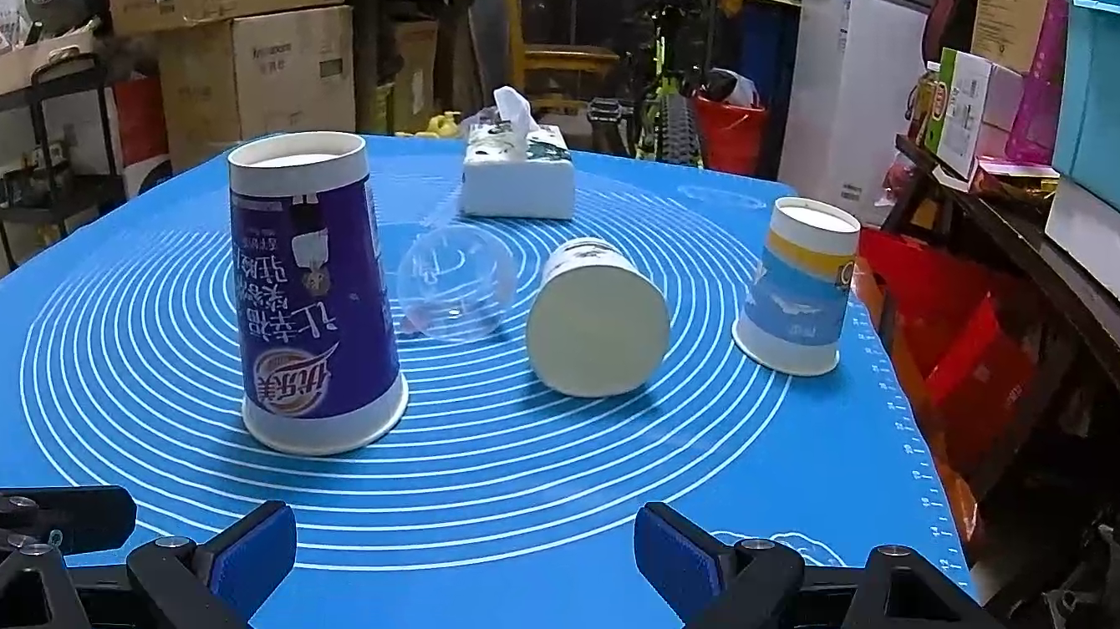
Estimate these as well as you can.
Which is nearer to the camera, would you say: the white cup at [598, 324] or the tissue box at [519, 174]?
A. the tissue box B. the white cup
B
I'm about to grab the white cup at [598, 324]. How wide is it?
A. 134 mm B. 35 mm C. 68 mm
C
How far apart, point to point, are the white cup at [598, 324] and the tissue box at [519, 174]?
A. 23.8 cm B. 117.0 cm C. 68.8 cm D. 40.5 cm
A
